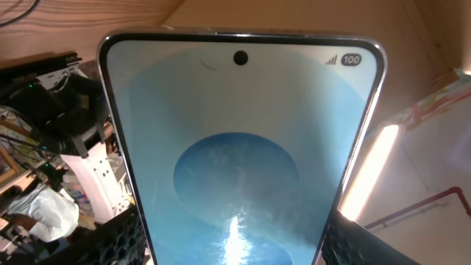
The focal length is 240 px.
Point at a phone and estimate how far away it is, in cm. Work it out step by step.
Location: (241, 107)
Endpoints: (121, 149), (357, 149)
Size in pixels = 357 - 121 = 236 px
True size ≈ 7.1 cm
Distance = focal length * true size / size in pixels = 240 * 7.1 / 236 = 7.2 cm
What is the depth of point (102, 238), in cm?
6.6
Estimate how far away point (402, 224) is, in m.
2.215
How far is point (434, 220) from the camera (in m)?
2.095
